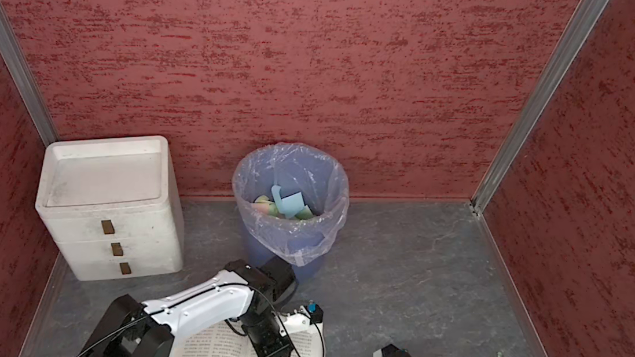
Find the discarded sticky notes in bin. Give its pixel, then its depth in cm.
(290, 205), 103.1 cm
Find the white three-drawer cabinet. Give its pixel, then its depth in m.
(113, 204), 0.879 m
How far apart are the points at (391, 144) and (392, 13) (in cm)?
33.9
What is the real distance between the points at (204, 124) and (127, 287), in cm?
45.3
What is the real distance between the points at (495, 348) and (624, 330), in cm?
23.7
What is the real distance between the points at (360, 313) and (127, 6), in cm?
83.9
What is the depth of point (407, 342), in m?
0.951
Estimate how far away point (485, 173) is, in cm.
119.4
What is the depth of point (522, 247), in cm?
108.2
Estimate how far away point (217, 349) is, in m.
0.901
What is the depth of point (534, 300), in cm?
103.2
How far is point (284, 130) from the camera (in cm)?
108.5
